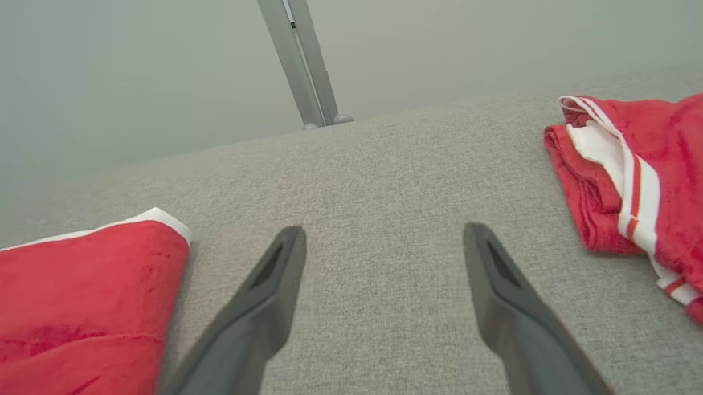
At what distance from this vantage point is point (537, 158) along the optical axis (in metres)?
0.280

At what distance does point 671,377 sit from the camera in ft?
0.486

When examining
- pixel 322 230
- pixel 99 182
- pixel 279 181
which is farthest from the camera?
pixel 99 182

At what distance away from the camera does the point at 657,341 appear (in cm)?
16.0

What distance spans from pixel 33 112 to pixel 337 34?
2.082 ft

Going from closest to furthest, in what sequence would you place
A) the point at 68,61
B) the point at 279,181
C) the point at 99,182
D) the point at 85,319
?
the point at 85,319
the point at 279,181
the point at 99,182
the point at 68,61

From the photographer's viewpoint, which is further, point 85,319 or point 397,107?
point 397,107

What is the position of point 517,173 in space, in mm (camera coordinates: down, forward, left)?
(-17, 272, -116)

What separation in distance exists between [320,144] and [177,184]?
0.145 metres

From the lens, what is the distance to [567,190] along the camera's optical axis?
239 millimetres

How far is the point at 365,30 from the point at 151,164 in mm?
413

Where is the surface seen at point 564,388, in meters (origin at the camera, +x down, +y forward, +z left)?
(0.031, 0.061, -0.034)

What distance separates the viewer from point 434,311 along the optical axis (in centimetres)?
19.9

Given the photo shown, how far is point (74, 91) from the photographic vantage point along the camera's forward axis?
774 millimetres

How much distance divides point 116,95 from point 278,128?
311 millimetres

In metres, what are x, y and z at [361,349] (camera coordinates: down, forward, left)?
(0.075, 0.193, -0.005)

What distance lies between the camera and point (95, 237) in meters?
0.257

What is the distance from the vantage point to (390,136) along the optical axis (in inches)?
14.57

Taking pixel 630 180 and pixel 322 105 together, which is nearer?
pixel 630 180

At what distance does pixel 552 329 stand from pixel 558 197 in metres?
0.196

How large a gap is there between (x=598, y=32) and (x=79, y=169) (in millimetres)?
1049

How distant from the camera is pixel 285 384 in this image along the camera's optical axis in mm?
189
